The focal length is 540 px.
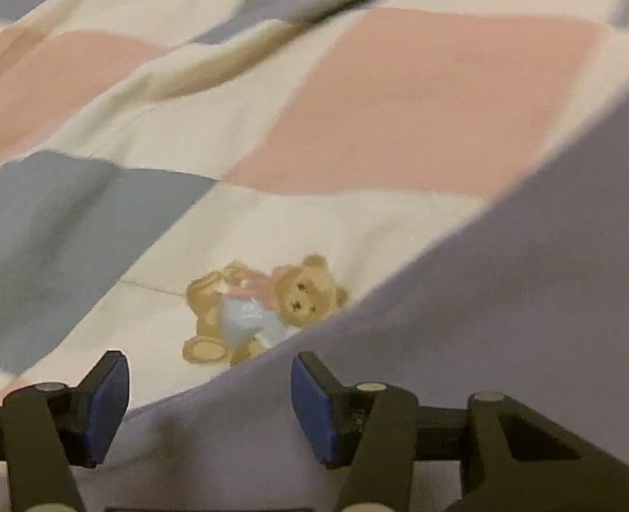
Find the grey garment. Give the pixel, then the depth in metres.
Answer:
(619, 292), 0.216 metres

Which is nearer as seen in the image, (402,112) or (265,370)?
(265,370)

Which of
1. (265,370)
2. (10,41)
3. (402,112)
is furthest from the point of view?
(10,41)

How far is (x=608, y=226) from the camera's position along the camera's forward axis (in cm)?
22.5

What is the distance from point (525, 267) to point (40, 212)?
238 millimetres

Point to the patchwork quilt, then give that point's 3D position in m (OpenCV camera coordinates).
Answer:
[91, 72], at (-0.138, -0.116, 0.304)

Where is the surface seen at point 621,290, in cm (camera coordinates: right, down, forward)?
(14.1, 1.7, 21.6)

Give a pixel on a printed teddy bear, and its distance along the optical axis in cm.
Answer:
[265, 309], 24.0 cm

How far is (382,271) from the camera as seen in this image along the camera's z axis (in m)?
0.24

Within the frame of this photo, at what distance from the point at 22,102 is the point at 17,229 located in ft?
0.34

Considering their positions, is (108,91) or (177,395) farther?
(108,91)

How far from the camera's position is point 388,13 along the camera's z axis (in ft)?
0.94

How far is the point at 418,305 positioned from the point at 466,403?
4.7 cm

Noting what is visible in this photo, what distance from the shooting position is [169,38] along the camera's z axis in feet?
1.02

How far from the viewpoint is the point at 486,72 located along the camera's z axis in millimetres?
264

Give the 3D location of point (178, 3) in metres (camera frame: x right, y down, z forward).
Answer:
(-0.086, -0.169, 0.324)

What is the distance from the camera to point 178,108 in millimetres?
281

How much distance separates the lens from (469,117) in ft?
0.84

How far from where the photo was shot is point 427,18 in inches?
11.11

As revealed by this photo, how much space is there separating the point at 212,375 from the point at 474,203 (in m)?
0.14
